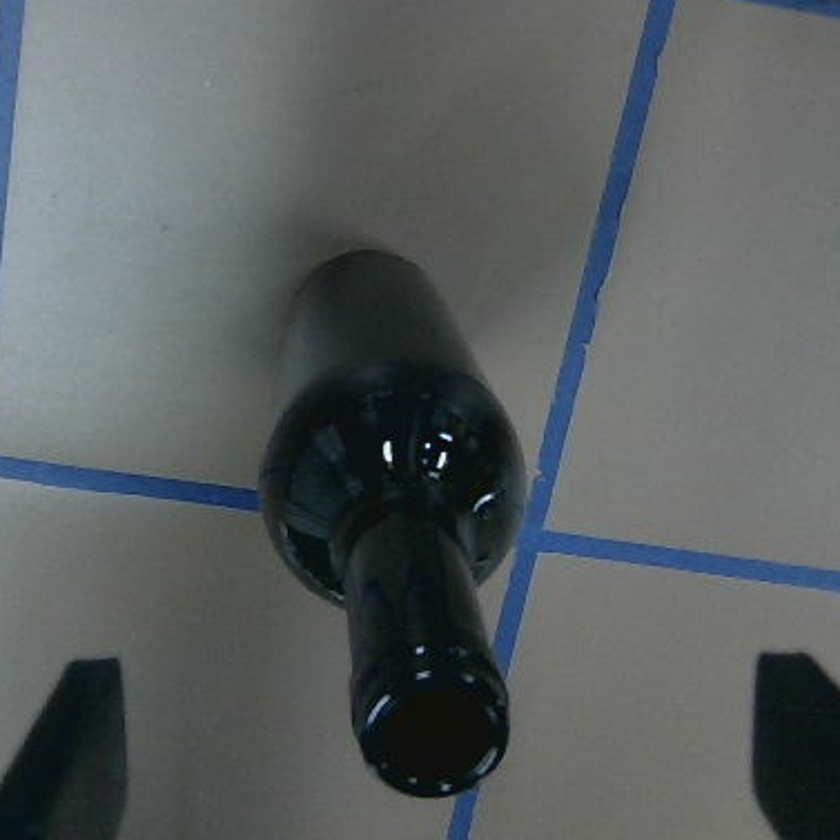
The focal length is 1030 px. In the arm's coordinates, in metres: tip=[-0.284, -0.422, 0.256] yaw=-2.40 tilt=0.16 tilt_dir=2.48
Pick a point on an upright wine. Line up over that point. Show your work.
Upright wine: at (404, 440)
Spot straight below the gripper: (390, 439)
Gap right in the image ≈ 0.004 m
Gap up in the image ≈ -0.001 m
Image right, in the arm's axes = (cos(yaw), sin(yaw)) = (cos(-2.40), sin(-2.40)) = (-0.737, -0.675)
Image up, in the arm's axes = (-sin(yaw), cos(yaw)) = (0.675, -0.737)
Move = gap right · image right + gap up · image up = 0.004 · (-0.737, -0.675) + (-0.001) · (0.675, -0.737) = (-0.004, -0.002) m
Goal = tip + move = (-0.284, -0.422) + (-0.004, -0.002) = (-0.288, -0.424) m
Length of the move = √((-0.004)² + (-0.002)²) = 0.004 m
Lined up before moving (within 0.02 m)? 0.004 < 0.02, so yes
